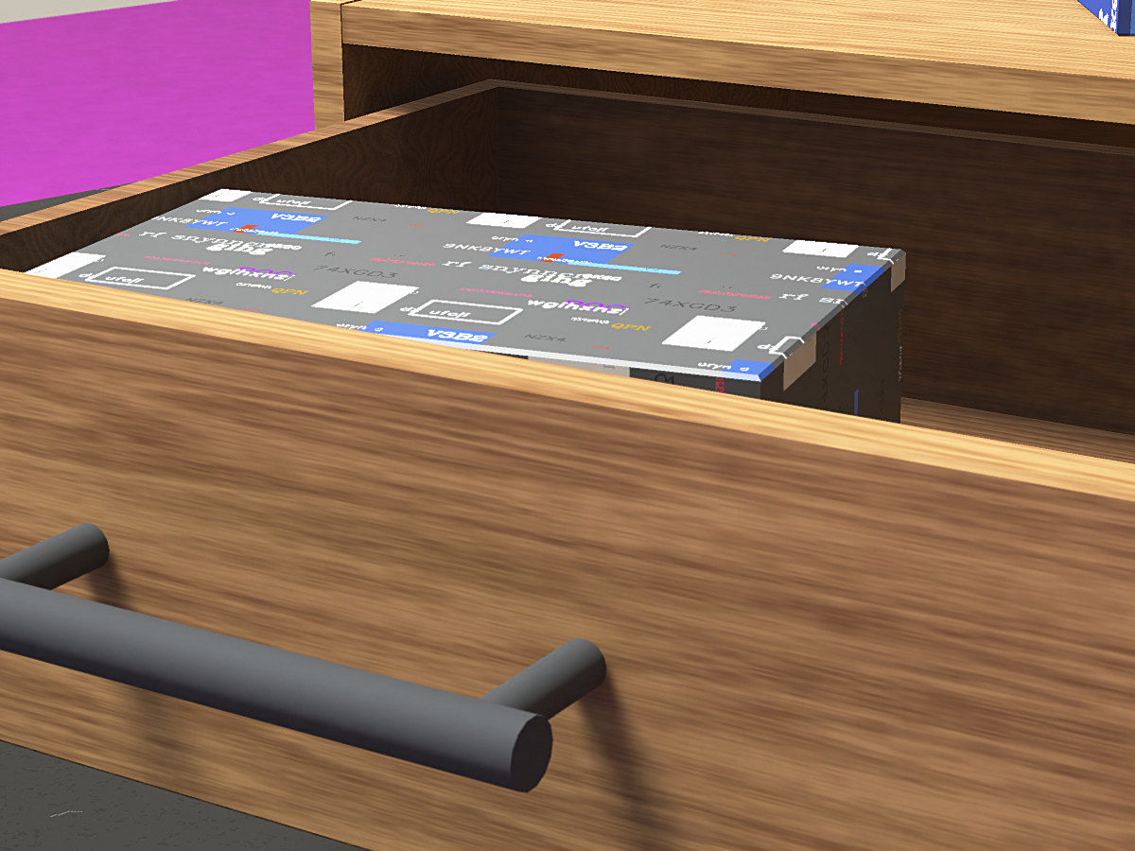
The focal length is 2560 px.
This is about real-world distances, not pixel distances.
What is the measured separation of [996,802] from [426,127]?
34.0cm

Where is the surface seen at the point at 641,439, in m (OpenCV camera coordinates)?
(0.011, 0.002, 0.363)

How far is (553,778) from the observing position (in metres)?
0.389

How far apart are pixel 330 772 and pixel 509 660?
44 millimetres

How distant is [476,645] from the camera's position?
390 mm

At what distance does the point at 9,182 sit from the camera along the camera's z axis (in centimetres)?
447.8

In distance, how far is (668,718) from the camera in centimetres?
37.4

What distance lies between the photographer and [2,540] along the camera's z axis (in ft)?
1.442

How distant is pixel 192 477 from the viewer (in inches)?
16.21

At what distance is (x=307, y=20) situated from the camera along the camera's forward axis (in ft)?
20.091

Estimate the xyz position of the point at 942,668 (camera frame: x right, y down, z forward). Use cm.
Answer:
(5.1, 3.3, 34.7)

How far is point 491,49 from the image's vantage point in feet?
2.019

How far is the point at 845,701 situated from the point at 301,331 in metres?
0.105

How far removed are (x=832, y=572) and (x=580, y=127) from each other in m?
0.329

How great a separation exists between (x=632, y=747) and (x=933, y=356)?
0.270 m

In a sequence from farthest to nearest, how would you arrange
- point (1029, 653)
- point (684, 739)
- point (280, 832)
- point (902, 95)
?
point (280, 832)
point (902, 95)
point (684, 739)
point (1029, 653)

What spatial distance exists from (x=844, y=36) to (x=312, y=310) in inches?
6.56

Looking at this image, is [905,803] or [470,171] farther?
[470,171]

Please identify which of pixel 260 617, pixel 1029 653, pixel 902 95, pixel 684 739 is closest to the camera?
pixel 1029 653

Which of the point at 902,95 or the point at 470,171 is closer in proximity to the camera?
the point at 902,95

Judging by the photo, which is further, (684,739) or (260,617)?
(260,617)

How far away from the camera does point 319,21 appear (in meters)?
0.640

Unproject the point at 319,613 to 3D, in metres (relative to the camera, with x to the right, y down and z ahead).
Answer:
(-0.039, 0.030, 0.405)
